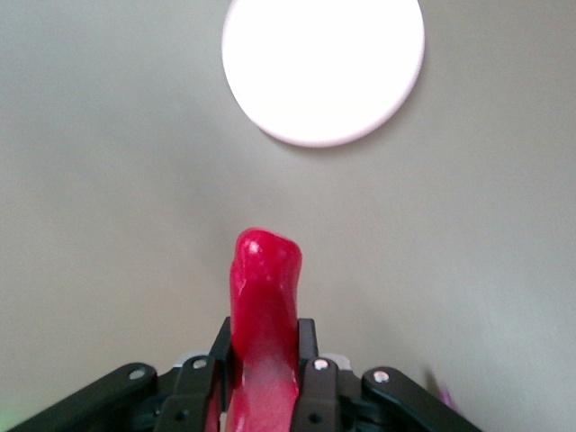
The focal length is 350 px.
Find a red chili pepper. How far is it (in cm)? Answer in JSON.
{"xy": [265, 272], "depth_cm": 11.6}
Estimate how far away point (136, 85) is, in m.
0.414
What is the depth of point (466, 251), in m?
0.341
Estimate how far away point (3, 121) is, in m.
0.455
